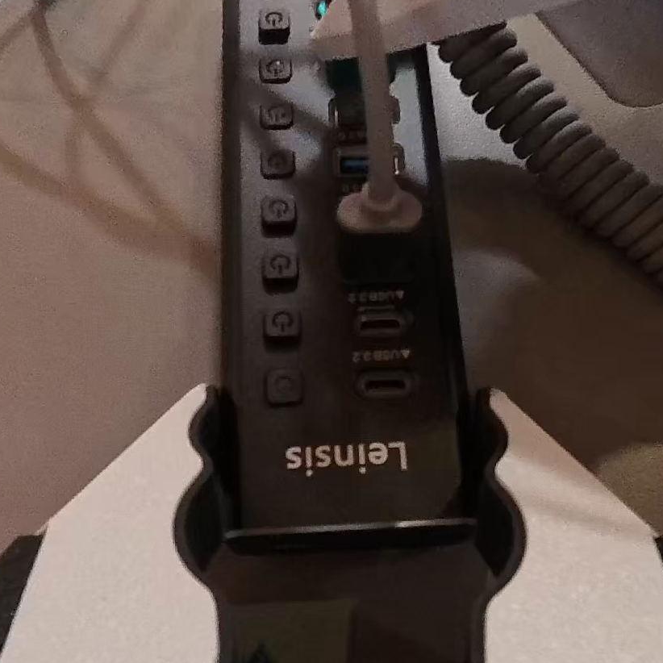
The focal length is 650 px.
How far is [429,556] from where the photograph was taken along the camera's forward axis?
135mm

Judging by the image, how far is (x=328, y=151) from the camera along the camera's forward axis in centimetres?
15.8

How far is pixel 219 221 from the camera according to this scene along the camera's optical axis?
179 mm

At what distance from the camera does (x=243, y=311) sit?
0.139m

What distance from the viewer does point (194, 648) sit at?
70 mm

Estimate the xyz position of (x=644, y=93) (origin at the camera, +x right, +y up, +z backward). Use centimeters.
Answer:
(6.4, 4.6, -14.1)

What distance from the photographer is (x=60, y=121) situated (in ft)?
0.643

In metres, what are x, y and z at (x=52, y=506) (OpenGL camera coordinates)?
(-0.063, -0.040, -0.143)

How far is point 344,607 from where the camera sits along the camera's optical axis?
0.131m

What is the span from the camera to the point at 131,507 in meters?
0.094

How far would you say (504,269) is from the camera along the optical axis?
17.0 centimetres
